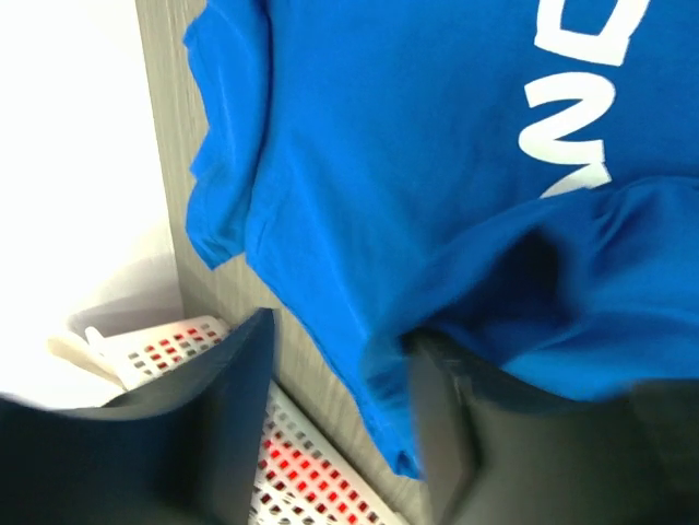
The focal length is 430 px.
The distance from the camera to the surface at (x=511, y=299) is 0.142 m.
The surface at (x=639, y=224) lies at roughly 0.121 m from the camera.
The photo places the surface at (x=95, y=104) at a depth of 0.305 m.
